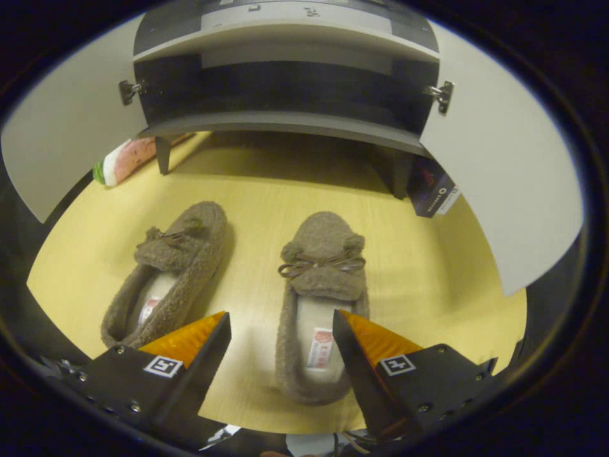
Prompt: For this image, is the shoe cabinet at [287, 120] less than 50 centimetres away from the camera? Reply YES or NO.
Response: YES

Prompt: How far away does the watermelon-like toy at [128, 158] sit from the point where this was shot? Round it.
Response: 28 centimetres

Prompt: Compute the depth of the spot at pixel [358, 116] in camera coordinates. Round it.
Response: 29 centimetres

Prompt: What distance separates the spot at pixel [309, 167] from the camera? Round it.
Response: 37 centimetres

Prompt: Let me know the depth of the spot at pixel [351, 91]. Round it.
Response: 38 centimetres

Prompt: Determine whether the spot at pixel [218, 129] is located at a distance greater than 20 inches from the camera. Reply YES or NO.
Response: NO

